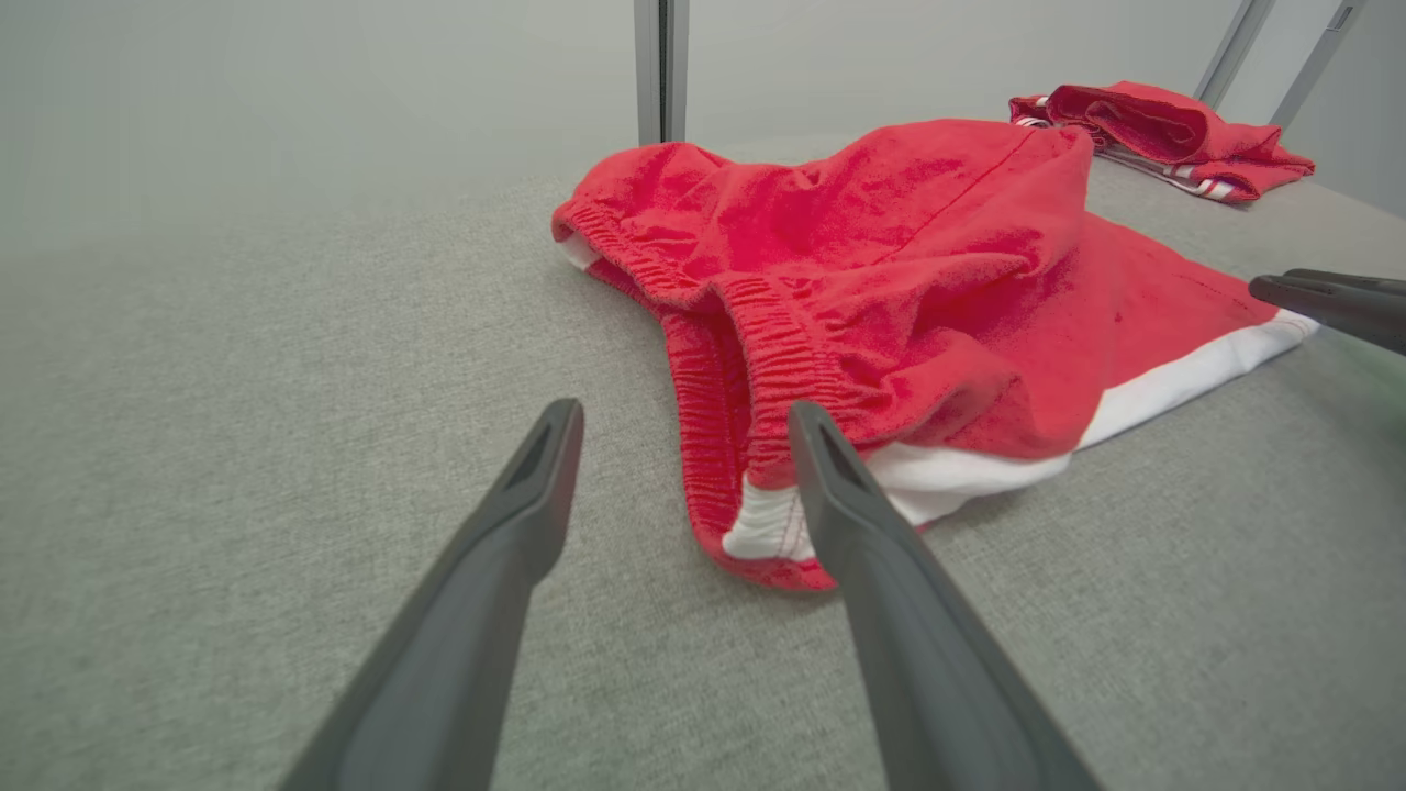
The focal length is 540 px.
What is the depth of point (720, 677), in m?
0.129
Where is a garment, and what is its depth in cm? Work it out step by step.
Pixel: (1159, 133)
Edges: (1149, 172), (1176, 93)
Size in pixels = √((1176 - 1149)² + (172 - 93)²) = 83 px
Actual size ≈ 5.3 cm
Depth = focal length × actual size / size in pixels = 540 × 5.3 / 83 = 34.5 cm
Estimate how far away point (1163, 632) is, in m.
0.142
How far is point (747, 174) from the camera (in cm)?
23.4
